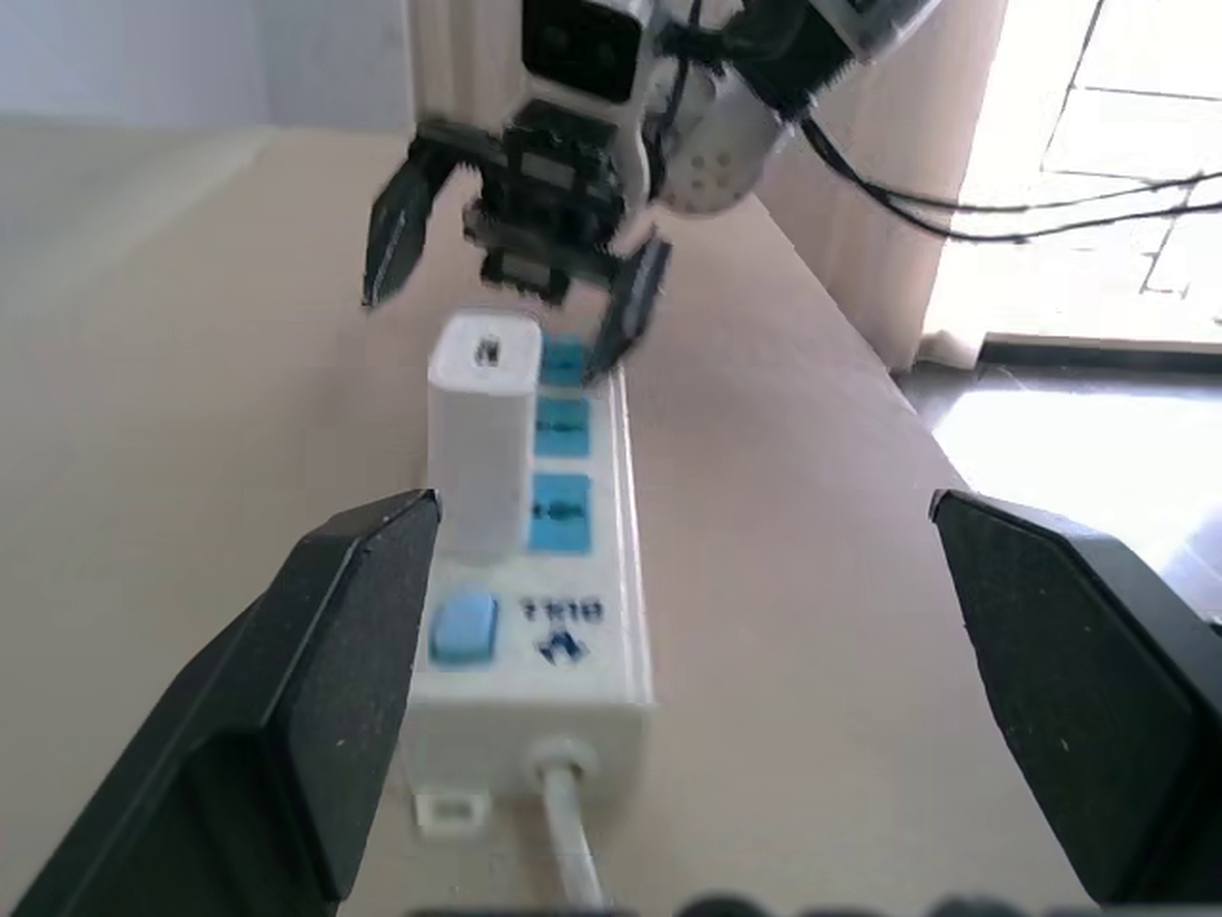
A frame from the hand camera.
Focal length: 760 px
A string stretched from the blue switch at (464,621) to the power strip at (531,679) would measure 1.9 cm.
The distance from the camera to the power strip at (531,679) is 15.1 cm.
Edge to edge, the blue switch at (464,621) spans 1.3 cm.
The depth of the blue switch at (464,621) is 15.8 cm.
